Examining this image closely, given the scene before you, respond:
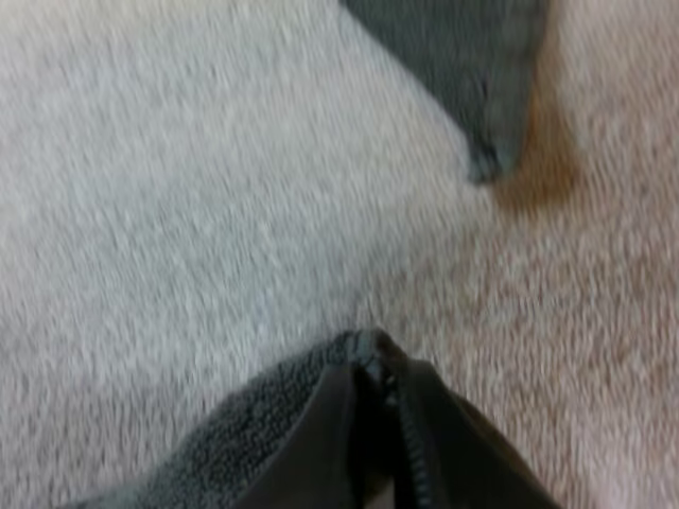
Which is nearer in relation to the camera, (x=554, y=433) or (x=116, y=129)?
(x=554, y=433)

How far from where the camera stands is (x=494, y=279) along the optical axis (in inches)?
9.02

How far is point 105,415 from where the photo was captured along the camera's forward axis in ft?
0.908

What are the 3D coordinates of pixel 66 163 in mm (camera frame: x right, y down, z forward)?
(-129, -46, 299)

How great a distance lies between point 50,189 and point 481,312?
0.670 ft

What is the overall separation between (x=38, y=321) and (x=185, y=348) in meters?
0.078

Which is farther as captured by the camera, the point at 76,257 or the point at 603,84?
the point at 76,257

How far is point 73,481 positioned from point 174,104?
0.168m

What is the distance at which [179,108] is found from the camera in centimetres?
28.1

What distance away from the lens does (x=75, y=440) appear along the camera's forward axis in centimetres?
28.0

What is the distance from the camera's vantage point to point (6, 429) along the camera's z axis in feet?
0.964

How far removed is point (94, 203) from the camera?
0.956ft

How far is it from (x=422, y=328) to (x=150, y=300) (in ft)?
0.390

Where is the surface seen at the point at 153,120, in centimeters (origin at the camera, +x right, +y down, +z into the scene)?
(-8.5, -6.3, 28.6)

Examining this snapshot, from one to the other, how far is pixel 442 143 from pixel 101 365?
0.172m

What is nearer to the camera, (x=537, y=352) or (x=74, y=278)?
(x=537, y=352)

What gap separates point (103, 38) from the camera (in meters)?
0.299

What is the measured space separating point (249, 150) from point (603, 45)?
13.9 centimetres

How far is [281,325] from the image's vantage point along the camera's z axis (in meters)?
0.254

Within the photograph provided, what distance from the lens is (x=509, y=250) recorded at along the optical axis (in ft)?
0.750

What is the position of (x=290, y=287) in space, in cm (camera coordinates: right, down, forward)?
(-2.3, 0.9, 25.5)
